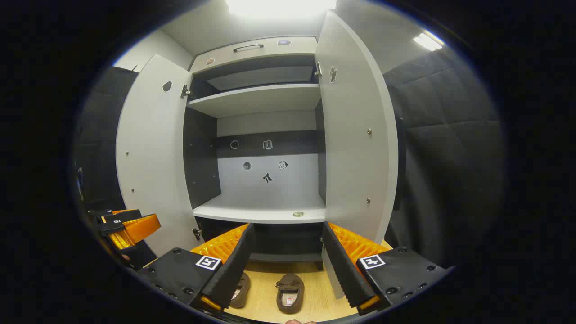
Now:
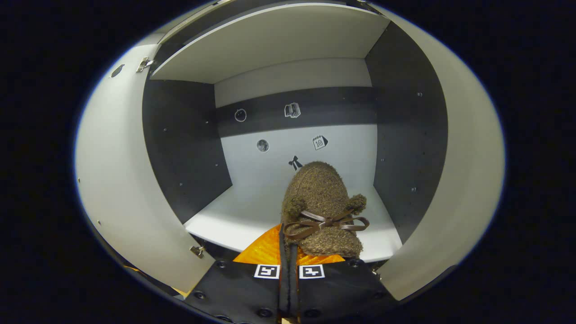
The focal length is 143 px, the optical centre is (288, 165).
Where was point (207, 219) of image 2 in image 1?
[209, 208]
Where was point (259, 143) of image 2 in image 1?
[245, 164]
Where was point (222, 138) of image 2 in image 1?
[219, 159]
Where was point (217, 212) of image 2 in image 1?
[215, 205]
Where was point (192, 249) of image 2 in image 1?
[194, 230]
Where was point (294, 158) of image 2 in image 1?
[267, 175]
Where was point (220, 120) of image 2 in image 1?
[219, 146]
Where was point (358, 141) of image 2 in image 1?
[306, 164]
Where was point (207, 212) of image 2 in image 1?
[208, 205]
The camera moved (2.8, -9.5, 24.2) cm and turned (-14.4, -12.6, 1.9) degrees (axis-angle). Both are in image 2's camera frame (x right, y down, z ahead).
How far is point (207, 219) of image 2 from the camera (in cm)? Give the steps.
In image 1: (209, 208)
Lens distortion: too large to triangulate
Depth by eye ≈ 30.4 cm
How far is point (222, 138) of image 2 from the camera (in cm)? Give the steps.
In image 1: (219, 159)
Lens distortion: too large to triangulate
Depth by eye ≈ 46.7 cm
